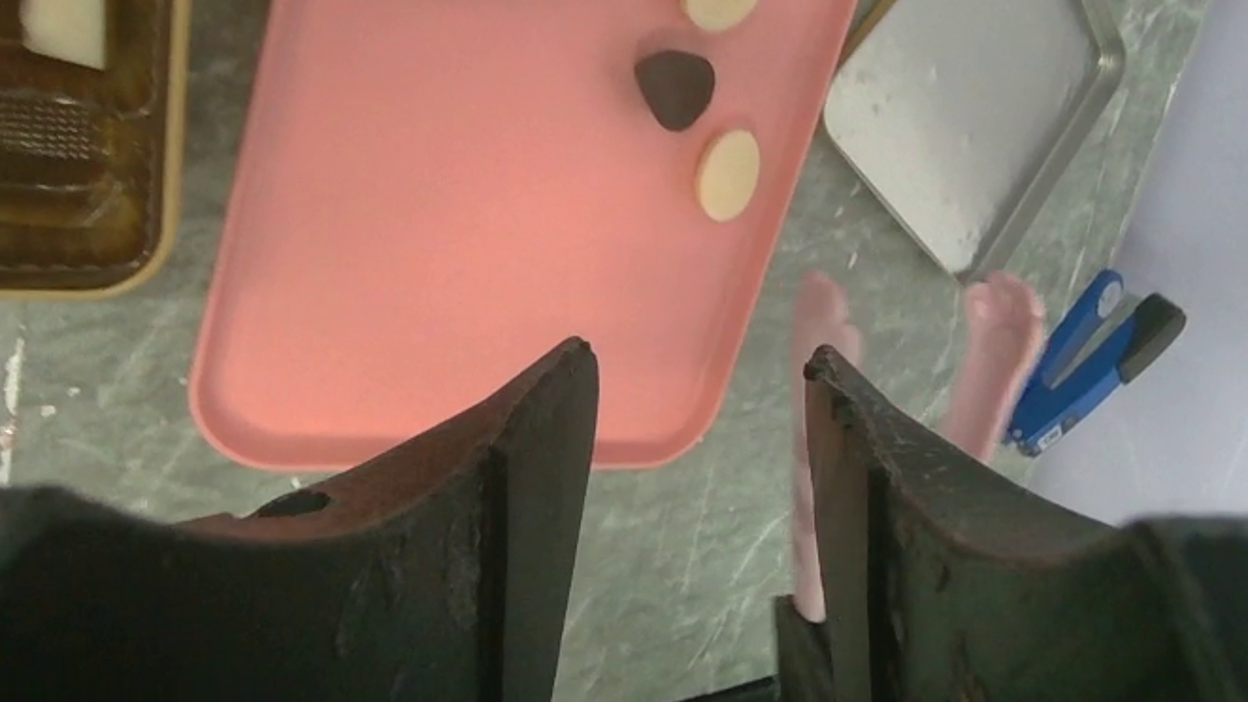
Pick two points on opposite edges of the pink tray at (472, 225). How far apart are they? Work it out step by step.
Physical size ~ 21.8 cm
Edges: (261, 68), (795, 186)
Size in pixels = sqrt((795 - 261)**2 + (186 - 68)**2) = 547 px
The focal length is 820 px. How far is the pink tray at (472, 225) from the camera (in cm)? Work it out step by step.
Distance from the camera = focal length * physical size / size in pixels = 820 * 21.8 / 547 = 32.7 cm
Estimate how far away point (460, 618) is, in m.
0.08
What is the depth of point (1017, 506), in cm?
7.7
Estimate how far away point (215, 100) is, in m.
0.25
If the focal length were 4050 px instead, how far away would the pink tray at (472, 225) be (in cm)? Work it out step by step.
Distance from the camera = focal length * physical size / size in pixels = 4050 * 21.8 / 547 = 161.4 cm
